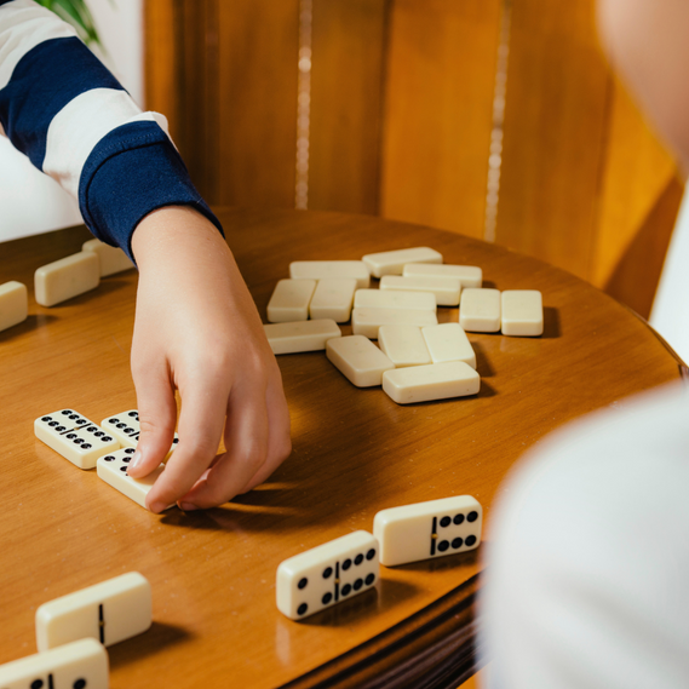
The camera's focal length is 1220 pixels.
how long the domino with black pips located at column 97, row 613 is? Report lengths in m. Roughly is fine. Just the number.
=> 0.04
To pick up the domino with black pips located at column 97, row 613, how wide is it across? Report lengths in m. Roughly is fine. Just the number.
=> 0.02
The domino with black pips located at column 97, row 613 — depth? Report lengths in m. Roughly is fine. Just the number.
=> 0.45
